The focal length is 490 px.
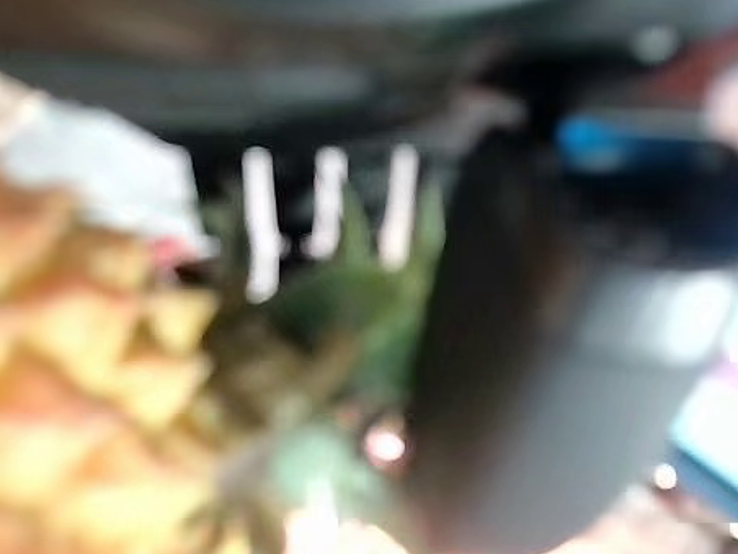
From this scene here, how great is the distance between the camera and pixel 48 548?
0.065 m

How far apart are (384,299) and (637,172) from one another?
0.051 meters

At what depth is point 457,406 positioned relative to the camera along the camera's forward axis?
6.8 cm

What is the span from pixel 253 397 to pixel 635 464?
64mm

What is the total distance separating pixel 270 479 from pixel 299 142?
0.062 metres

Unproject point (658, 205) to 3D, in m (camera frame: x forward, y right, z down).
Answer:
(0.052, 0.029, -0.007)

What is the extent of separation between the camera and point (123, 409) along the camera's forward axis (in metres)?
0.073

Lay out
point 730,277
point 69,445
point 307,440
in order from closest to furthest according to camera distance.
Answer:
point 730,277 < point 69,445 < point 307,440

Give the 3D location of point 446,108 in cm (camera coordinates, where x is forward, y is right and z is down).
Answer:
(6.4, 1.0, -2.1)

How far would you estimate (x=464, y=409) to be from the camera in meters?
0.067

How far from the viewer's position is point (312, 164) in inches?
4.32

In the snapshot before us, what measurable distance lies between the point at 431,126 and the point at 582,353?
36 millimetres

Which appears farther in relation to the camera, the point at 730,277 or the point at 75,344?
the point at 75,344

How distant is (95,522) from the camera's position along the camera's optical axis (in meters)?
0.069

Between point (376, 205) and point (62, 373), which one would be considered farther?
point (376, 205)

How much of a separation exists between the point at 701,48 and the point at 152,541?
0.096 metres

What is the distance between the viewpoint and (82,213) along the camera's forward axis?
0.081m

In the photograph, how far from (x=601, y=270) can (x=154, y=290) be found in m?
0.069

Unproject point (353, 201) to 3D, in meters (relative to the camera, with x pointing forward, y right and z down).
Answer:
(0.116, -0.004, -0.017)

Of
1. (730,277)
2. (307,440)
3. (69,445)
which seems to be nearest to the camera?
(730,277)

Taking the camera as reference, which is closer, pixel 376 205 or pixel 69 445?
pixel 69 445

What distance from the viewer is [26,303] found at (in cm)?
6.5

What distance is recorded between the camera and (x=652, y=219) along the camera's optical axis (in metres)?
0.051
